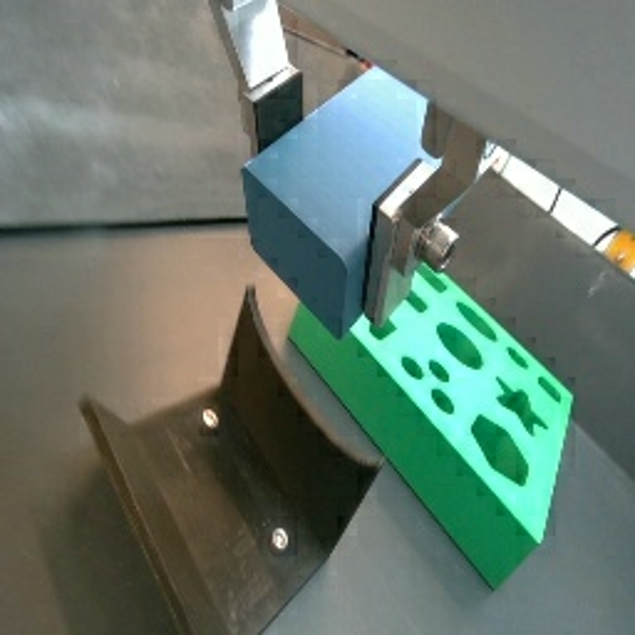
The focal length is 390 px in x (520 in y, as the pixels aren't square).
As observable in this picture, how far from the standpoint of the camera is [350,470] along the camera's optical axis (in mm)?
216

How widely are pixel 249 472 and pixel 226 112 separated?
0.341m

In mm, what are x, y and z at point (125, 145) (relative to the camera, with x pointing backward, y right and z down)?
(-368, -177, -124)

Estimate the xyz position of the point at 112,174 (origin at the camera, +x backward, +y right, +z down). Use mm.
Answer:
(-357, -183, -99)

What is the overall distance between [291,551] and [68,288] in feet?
0.725

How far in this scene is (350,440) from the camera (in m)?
0.317

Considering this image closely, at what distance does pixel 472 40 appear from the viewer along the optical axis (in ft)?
0.215

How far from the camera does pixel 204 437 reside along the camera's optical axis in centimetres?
25.4

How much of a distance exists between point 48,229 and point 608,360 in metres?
0.629

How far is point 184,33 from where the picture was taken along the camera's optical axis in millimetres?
430

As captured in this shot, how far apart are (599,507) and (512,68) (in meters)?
0.474

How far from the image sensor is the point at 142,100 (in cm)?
38.6

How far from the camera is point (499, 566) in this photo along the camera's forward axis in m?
0.276

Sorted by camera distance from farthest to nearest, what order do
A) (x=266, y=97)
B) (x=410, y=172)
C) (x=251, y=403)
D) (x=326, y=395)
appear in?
(x=326, y=395) → (x=251, y=403) → (x=266, y=97) → (x=410, y=172)

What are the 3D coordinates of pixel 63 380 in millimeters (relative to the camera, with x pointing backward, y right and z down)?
(-245, -157, 30)

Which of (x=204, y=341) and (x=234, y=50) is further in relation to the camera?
(x=204, y=341)

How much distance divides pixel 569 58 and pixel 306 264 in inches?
3.20

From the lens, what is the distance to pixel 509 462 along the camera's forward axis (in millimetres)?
322

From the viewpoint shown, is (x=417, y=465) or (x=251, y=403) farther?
(x=417, y=465)

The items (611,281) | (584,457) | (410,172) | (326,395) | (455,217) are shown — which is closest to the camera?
(410,172)

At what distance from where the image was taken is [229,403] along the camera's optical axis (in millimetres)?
280

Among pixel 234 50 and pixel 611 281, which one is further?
pixel 611 281

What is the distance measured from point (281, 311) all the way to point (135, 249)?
0.471ft
